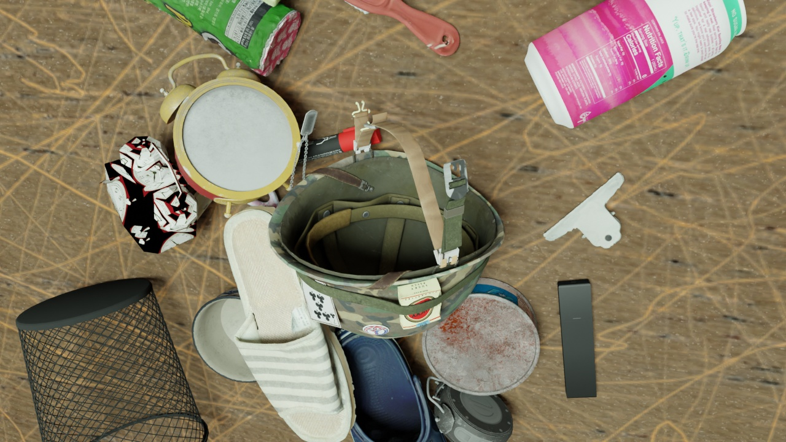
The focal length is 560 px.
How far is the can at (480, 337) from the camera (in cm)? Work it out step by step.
Endpoints: (421, 338), (539, 338)
Physical span ~ 13.5 cm
Apparent span = 539 - 421 = 118 px
Distance = focal length * physical span / apparent span = 560 * 13.5 / 118 = 64.1 cm
